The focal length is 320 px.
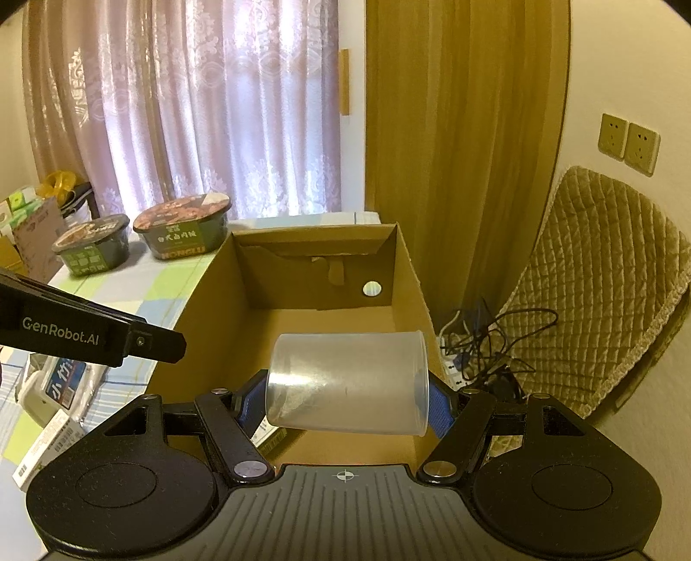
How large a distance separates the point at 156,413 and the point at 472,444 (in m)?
0.079

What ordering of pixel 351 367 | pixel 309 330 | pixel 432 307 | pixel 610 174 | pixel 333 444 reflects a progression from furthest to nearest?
pixel 432 307 > pixel 610 174 > pixel 309 330 > pixel 333 444 > pixel 351 367

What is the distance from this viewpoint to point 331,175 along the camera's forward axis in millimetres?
1496

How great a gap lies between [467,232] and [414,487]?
2.699 feet

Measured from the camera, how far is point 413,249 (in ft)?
2.648

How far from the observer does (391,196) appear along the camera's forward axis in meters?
0.712

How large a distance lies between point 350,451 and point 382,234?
253 millimetres

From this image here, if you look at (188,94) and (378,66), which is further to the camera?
(188,94)

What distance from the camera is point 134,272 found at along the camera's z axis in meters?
0.562

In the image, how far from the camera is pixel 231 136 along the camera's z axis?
4.453 feet

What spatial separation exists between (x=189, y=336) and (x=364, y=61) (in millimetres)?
603

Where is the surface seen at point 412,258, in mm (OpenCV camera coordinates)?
(176, -106, 821)

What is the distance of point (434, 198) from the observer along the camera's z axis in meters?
0.718

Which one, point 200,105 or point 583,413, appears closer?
point 583,413

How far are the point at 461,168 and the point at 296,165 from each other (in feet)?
3.268

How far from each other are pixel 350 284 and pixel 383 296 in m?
0.052

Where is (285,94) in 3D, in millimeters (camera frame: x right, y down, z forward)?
(-267, -926, 1231)

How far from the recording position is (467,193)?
2.352 ft

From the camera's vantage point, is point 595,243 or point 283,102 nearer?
point 595,243

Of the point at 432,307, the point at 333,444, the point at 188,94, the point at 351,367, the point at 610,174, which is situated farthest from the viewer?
the point at 188,94

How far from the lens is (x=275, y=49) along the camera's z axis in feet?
3.557

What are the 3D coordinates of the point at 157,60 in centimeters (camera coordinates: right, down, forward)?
(-85.8, -109.7, 98.4)

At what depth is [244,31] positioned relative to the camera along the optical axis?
1.016 meters
